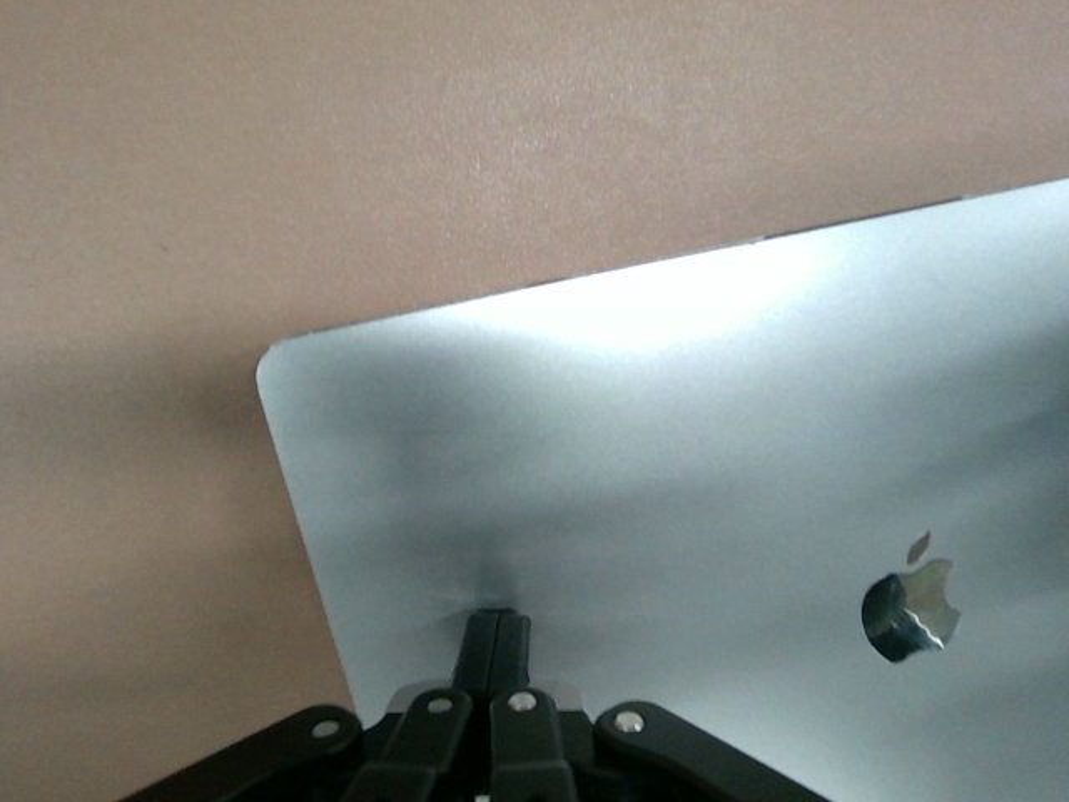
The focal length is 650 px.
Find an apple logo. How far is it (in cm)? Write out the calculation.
Position in the image: (911, 610)
Edges: (864, 626), (946, 601)
Apparent size = √((946 − 864)² + (626 − 601)²) = 86 px
Actual size ≈ 2.6 cm
Distance from the camera = focal length × actual size / apparent size = 650 × 2.6 / 86 = 19.7 cm
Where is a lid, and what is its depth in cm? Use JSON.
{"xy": [668, 435], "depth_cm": 16.4}
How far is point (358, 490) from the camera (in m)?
0.16
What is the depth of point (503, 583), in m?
0.17
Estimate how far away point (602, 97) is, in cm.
15.3
